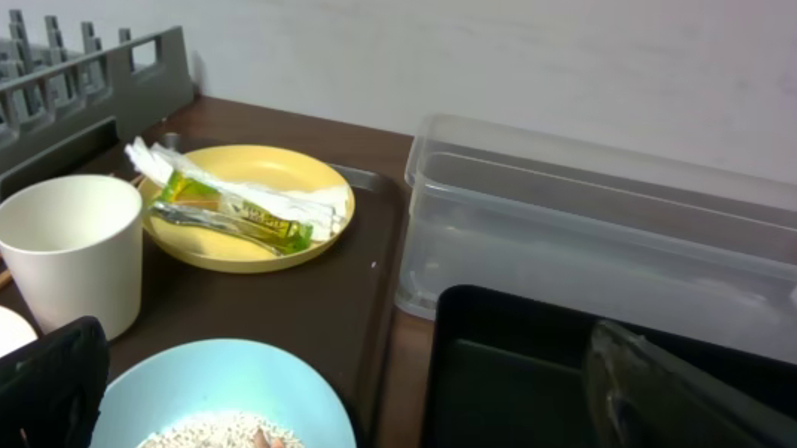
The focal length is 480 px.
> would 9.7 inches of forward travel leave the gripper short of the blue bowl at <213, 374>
nope
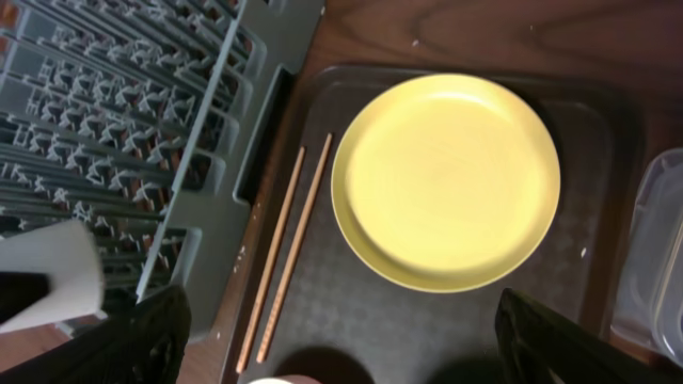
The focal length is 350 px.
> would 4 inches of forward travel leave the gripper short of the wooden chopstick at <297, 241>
yep
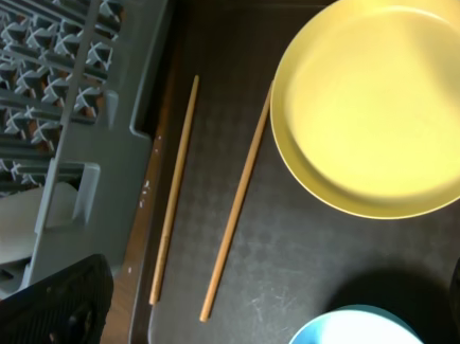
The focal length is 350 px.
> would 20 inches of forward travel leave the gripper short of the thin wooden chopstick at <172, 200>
nope
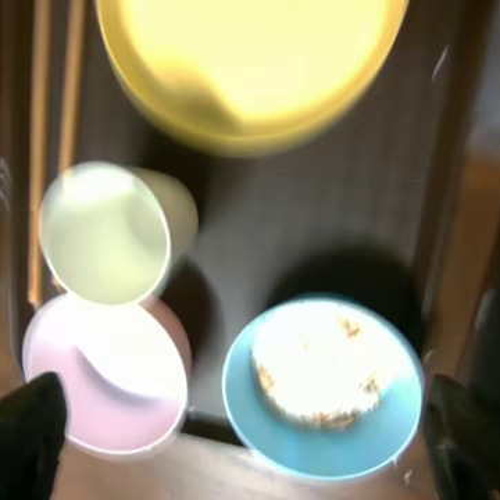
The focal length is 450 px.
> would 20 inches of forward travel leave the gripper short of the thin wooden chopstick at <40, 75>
nope
